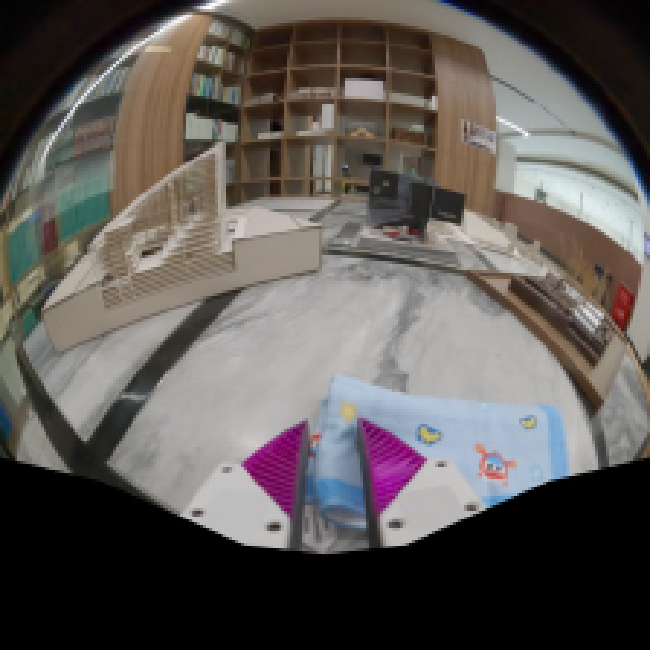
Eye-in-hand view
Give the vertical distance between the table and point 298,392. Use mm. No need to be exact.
0
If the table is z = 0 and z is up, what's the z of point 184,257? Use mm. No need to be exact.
78
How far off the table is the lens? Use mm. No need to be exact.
188
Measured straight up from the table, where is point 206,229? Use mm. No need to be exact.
112
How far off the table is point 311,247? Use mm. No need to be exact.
50
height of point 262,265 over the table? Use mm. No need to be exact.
33
